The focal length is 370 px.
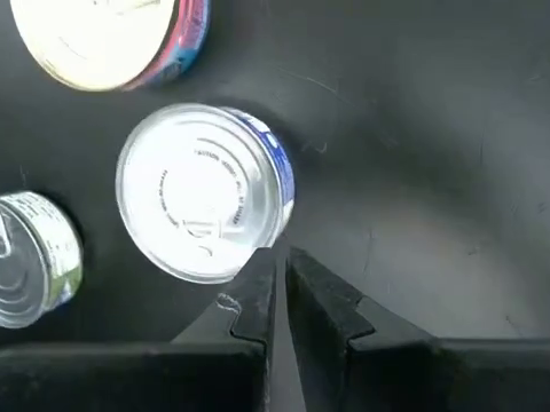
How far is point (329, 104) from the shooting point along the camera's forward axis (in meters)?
0.18

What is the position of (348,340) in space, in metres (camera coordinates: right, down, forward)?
(0.012, 0.021, 0.060)

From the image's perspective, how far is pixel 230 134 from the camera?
0.16m

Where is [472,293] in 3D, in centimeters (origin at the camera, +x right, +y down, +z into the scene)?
(9.2, 4.1, 18.0)

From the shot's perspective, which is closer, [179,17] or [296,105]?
[179,17]

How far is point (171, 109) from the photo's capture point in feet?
0.54

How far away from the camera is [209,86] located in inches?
7.56

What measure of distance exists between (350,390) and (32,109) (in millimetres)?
253

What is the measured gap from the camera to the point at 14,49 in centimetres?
21.9

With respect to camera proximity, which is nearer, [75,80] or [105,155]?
[75,80]

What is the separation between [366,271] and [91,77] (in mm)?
159

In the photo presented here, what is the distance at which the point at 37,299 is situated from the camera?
21.8cm

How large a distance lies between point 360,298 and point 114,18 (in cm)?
15.1

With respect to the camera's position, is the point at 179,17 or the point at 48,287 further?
the point at 48,287

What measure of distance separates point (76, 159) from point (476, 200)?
0.731ft

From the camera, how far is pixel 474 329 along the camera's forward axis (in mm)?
183

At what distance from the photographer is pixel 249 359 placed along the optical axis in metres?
0.04

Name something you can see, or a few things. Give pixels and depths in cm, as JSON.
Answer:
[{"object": "blue can", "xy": [204, 191], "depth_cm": 17.2}]
